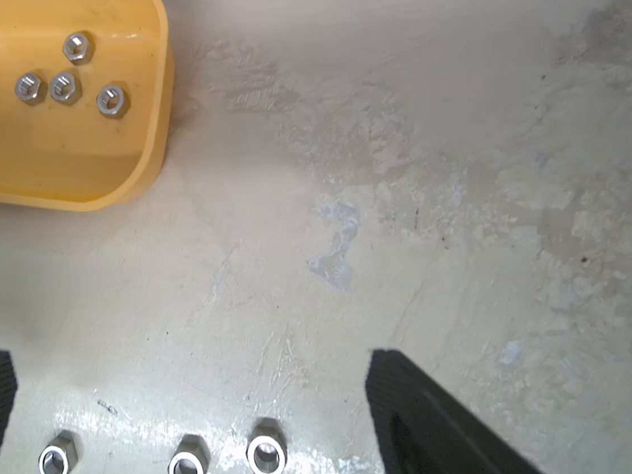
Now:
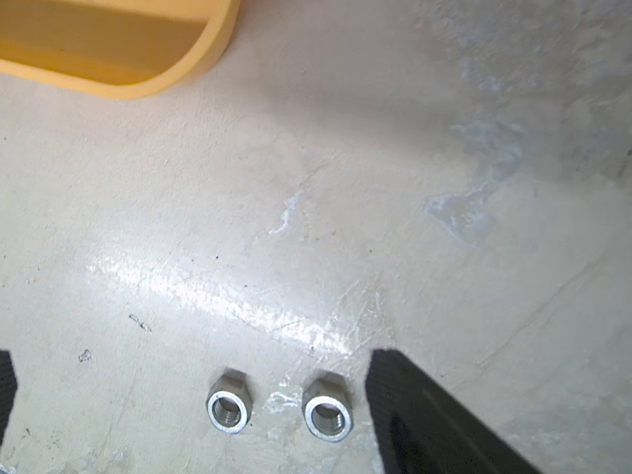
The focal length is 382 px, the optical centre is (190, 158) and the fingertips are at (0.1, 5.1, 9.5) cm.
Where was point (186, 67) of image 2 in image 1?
[130, 184]
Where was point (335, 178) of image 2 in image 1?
[245, 255]
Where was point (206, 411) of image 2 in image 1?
out of view
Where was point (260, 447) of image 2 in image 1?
out of view
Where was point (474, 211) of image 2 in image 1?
[338, 265]
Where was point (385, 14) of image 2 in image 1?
[259, 141]
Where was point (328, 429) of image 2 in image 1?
[268, 469]
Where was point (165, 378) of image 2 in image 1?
[131, 458]
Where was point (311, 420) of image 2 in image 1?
[254, 464]
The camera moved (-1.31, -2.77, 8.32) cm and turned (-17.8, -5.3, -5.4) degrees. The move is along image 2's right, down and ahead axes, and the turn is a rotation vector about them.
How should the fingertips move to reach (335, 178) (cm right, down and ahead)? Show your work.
In image 1: (245, 255)
Lens distortion: small
Corrected for the turn = (245, 255) rotated by (17.8, 5.3, 5.4) degrees = (276, 141)
Shift in x = 276 - 335 = -59 px
Pixels from centre = 276 - 190 = 86 px
Depth = (focal length * move right - pixels from centre * move ahead) / shift = (382 * (-1.31) - 86 * 8.32) / (-59) = (-500.42 - 715.52) / (-59) = -1215.94 / (-59) = 20.6 cm
Right of the camera = (x - centre x) * depth / focal length = (335 - 190) * 20.6 / 382 = 7.8 cm
Down from the camera = (y - centre y) * depth / focal length = (178 - 158) * 20.6 / 382 = 1.1 cm
From the fingertips = (right, down, depth) - fingertips = (7.8, 1.1, 20.6) - (0.1, 5.1, 9.5) = (7.7, -4.0, 11.1) cm
Would the fingertips close on that exact spot? no
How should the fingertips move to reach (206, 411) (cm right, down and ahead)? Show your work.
In image 1: out of view, so can't triangulate
Depth by eye ≈ 23.9 cm
Right of the camera ≈ 1.0 cm
Down from the camera ≈ 14.8 cm
From the fingertips = (right, down, depth) - fingertips = (1.0, 14.8, 23.9) - (0.1, 5.1, 9.5) = (0.9, 9.7, 14.4) cm
Would the fingertips close on that exact spot? no
